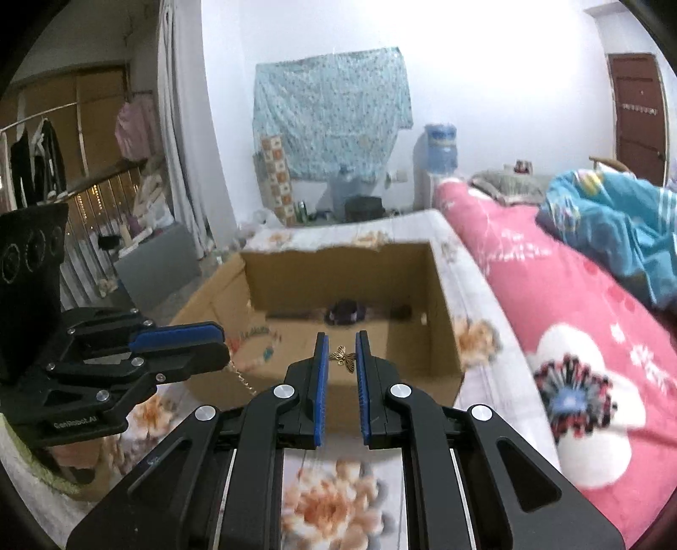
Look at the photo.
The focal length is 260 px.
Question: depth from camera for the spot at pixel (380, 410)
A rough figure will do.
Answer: Roughly 7 centimetres from the viewpoint.

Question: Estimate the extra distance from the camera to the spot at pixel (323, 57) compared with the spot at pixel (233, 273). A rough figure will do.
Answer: By about 113 centimetres.

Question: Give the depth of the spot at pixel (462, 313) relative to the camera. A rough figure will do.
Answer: 34 centimetres.

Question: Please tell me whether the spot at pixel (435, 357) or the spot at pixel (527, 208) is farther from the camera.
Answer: The more distant is the spot at pixel (527, 208).

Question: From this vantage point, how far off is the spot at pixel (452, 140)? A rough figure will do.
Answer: Looks like 159 centimetres.

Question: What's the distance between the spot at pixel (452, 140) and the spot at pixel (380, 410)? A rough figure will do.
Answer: My estimate is 200 centimetres.

